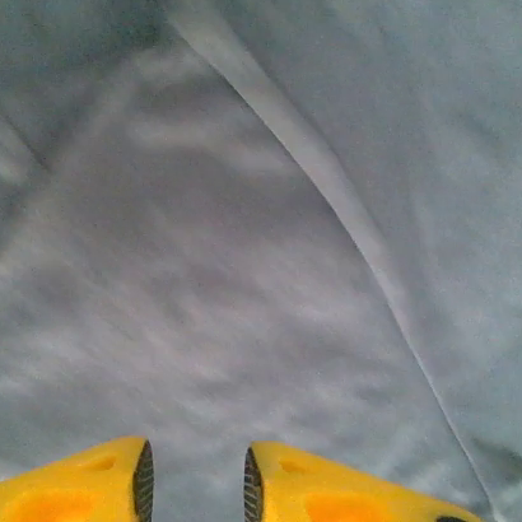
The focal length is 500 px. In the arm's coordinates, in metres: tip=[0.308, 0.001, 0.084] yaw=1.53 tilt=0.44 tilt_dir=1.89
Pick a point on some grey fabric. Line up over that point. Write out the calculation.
Grey fabric: pixel (204, 227)
Going straight down, the gripper lands at: (106, 326)
Gap right in the image: about 0.033 m
Gap up in the image: about 0.029 m
Image right, in the arm's axes = (cos(yaw), sin(yaw)) = (cos(1.53), sin(1.53)) = (0.041, 0.999)
Image up, in the arm's axes = (-sin(yaw), cos(yaw)) = (-0.999, 0.041)
Move = gap right * image right + gap up * image up = 0.033 * (0.041, 0.999) + 0.029 * (-0.999, 0.041) = (-0.028, 0.034) m
Goal = tip + move = (0.308, 0.001) + (-0.028, 0.034) = (0.280, 0.035) m
Distance to move = sqrt((-0.028)^2 + 0.034^2) = 0.044 m
Lined up to begin with (within 0.02 m)? 0.044 >= 0.02, so no
